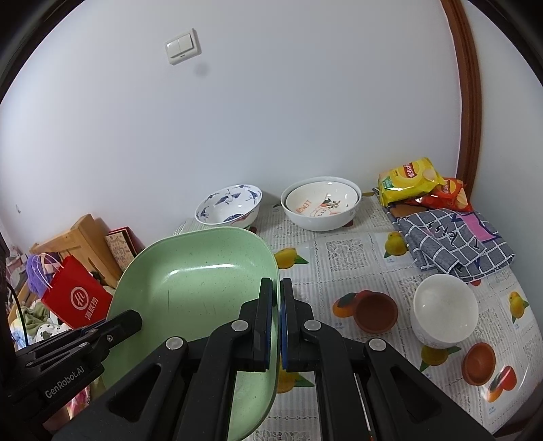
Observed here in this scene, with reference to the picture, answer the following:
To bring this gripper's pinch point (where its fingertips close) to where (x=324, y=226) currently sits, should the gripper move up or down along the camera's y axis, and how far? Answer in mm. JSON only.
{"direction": "up", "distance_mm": 48}

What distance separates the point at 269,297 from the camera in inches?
3.85

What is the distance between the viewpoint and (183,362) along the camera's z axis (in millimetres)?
55

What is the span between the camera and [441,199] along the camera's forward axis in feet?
1.321

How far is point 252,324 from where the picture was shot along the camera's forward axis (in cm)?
7.9

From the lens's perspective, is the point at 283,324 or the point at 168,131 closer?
the point at 283,324

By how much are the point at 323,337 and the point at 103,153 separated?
2.664 ft

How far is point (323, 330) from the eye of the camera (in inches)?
2.90

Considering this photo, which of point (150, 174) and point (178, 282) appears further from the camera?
point (150, 174)

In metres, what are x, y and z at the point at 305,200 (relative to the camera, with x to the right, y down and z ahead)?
(0.079, -0.082, 0.553)

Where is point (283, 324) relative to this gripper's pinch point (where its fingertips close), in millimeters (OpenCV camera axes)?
(2, 3, -46)

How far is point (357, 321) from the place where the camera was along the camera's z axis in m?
0.271

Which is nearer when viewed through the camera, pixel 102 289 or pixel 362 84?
pixel 362 84

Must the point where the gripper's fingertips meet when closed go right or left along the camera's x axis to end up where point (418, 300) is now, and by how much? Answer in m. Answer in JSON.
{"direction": "right", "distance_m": 0.216}

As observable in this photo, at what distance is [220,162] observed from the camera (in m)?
0.547

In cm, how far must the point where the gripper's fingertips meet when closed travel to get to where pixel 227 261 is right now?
5.0

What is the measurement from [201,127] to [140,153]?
0.228 metres

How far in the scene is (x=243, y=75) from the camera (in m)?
0.398

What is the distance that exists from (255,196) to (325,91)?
333 mm

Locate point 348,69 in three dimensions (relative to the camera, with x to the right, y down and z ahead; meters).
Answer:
(0.177, -0.396, 0.373)

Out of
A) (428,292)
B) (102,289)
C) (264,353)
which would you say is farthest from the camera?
(102,289)

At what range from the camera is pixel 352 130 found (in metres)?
0.477

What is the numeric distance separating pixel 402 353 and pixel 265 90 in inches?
23.54

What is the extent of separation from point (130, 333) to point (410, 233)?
1.489 feet

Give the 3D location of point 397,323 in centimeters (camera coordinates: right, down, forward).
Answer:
(19.4, 14.7, 27.0)

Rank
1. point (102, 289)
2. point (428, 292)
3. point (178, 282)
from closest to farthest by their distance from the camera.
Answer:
point (178, 282) < point (428, 292) < point (102, 289)

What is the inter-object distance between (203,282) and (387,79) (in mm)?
593
